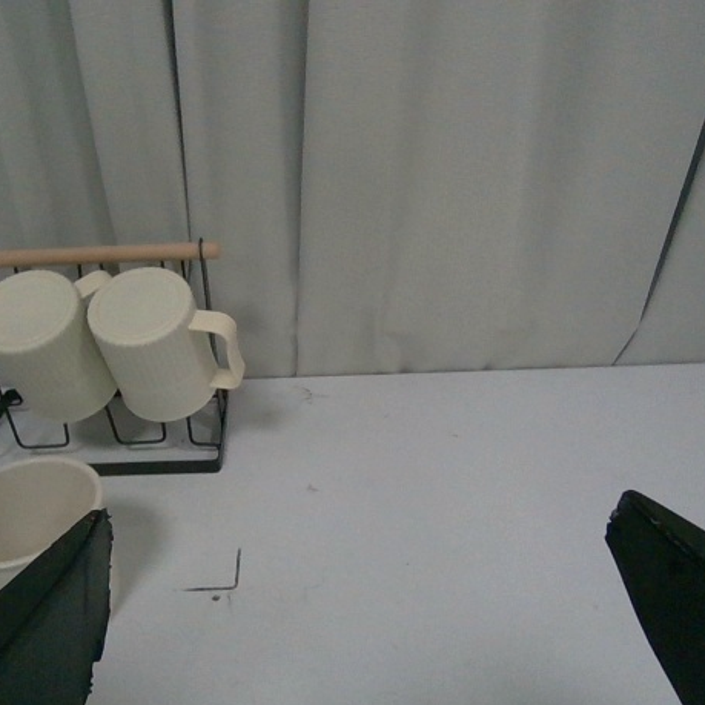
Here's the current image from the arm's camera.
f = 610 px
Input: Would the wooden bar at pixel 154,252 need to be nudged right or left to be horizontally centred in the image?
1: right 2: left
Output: 1
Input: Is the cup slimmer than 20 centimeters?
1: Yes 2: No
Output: 1
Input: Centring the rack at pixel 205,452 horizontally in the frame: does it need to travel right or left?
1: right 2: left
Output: 1
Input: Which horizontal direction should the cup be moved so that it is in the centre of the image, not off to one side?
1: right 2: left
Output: 1
